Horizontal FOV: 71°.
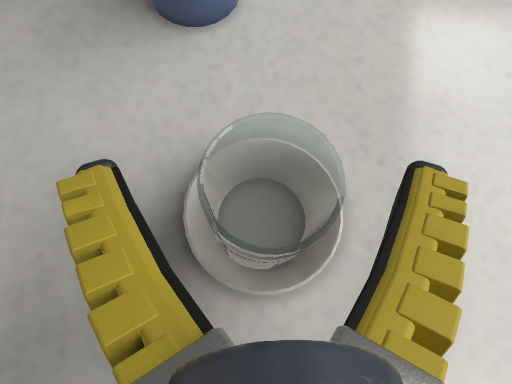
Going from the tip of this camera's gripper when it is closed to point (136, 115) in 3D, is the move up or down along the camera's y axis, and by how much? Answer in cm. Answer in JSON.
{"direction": "up", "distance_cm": 4.4}

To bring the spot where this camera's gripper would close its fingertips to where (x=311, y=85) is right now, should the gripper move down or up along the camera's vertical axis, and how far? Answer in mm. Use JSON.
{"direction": "up", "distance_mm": 64}

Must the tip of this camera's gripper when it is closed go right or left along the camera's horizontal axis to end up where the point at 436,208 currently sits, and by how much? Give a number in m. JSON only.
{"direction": "right", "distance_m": 0.049}

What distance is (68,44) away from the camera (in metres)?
0.211

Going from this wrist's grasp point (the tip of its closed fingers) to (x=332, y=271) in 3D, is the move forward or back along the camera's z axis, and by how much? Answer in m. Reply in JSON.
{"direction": "forward", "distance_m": 0.061}

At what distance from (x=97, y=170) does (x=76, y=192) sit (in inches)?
0.40

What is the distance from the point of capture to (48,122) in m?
0.198

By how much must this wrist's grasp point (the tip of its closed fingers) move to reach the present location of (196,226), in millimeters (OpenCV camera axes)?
(-30, 14, 41)

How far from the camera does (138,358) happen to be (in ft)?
0.227

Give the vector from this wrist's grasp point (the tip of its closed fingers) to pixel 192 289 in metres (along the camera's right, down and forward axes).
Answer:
(-0.035, 0.047, 0.056)

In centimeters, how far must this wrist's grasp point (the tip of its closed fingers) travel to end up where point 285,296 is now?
7.7

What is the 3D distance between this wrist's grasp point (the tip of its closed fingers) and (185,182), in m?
0.081

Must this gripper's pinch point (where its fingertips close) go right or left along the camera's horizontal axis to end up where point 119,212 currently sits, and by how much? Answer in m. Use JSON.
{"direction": "left", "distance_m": 0.041}

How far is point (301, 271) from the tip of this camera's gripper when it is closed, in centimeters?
5.4

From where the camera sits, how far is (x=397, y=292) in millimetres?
83

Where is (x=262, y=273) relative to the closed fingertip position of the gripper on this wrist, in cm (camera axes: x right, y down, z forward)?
(0.0, 3.7, 4.8)

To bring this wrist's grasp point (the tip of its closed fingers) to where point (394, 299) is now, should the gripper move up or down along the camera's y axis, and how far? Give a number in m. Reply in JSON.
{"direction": "down", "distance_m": 0.023}

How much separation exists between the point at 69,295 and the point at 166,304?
0.403 feet

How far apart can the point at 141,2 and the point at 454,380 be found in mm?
270

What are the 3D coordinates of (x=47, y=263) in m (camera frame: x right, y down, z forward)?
(-0.104, 0.036, 0.179)
